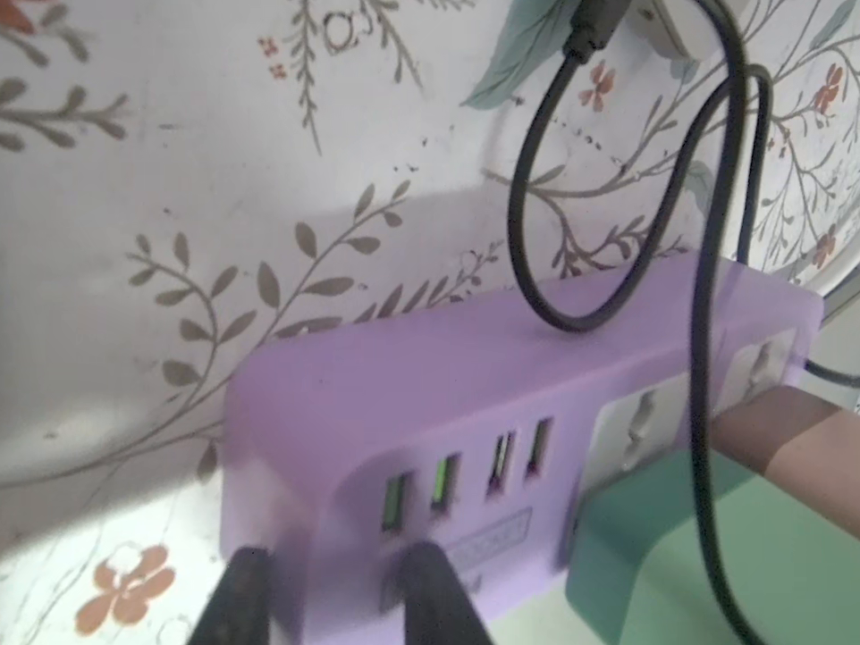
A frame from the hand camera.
**Which way is the floral cloth located at 234,131 from the hand, and how far along each of the hand's axes?**
1.7cm to the left / 6.1cm up / 2.3cm forward

**How far forward, along the gripper's axis, is the purple power strip located at 460,399 from the tips of the jaws?**
1.2cm

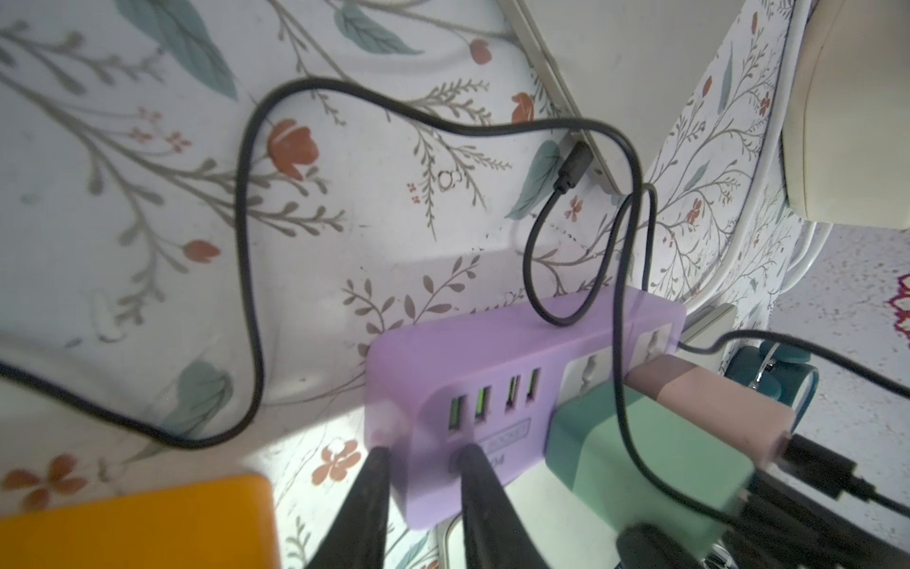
**Which way is the purple power strip located at 434,362 from the hand, and how far along each of the hand's axes?**
0.0cm to the left / 2.9cm up / 0.8cm forward

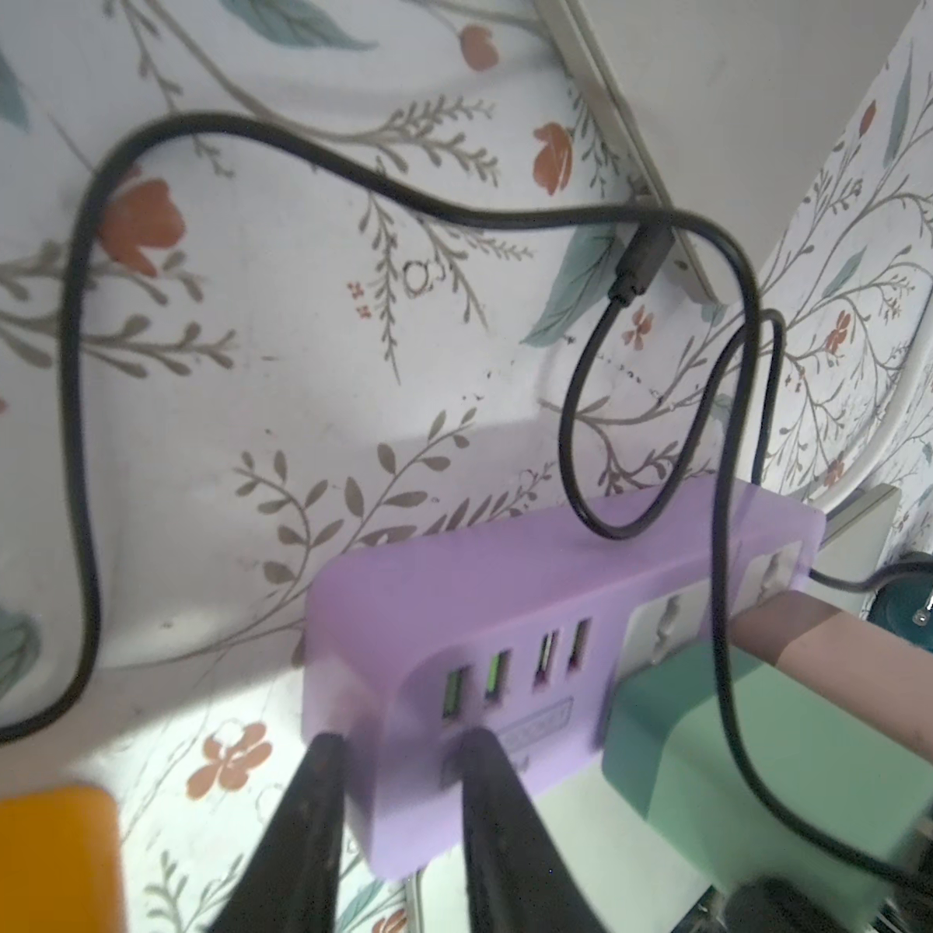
**Which way is the purple power strip located at 438,604 from the hand, and how far along each of the hand's axes?**
0.4cm to the right / 2.7cm up / 0.8cm forward

